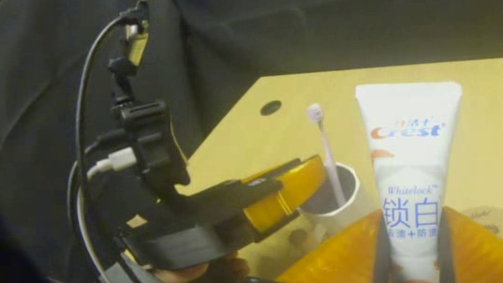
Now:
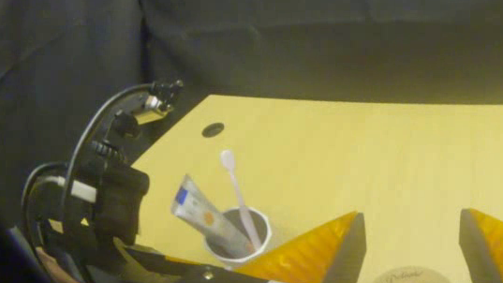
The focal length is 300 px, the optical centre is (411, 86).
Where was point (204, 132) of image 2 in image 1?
[262, 111]
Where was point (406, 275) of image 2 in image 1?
[476, 215]
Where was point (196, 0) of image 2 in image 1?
out of view
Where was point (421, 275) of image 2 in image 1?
[490, 215]
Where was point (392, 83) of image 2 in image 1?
[437, 47]
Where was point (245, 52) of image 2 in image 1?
[291, 32]
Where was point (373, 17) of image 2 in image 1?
out of view
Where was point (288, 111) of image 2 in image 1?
[342, 82]
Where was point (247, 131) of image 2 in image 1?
[306, 104]
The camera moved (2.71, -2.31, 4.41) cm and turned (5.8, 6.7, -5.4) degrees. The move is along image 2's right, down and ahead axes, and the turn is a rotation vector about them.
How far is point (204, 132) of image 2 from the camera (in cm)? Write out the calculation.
Match in image 1: (262, 111)
Lens distortion: too large to triangulate
Depth by eye ≈ 53.1 cm
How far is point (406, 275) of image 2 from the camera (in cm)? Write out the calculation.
Match in image 1: (476, 215)
Lens distortion: too large to triangulate
Depth by eye ≈ 26.4 cm
